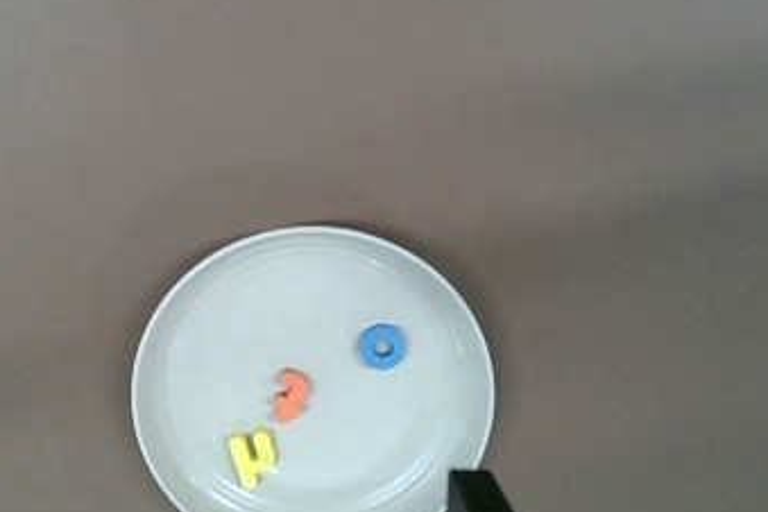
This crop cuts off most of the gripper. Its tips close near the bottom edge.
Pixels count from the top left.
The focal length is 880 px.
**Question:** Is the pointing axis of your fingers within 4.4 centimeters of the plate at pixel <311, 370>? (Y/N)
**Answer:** N

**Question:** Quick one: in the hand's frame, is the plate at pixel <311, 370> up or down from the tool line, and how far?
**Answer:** down: 9.2 centimeters

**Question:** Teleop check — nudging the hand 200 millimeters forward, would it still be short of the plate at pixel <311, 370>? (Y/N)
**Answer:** Y

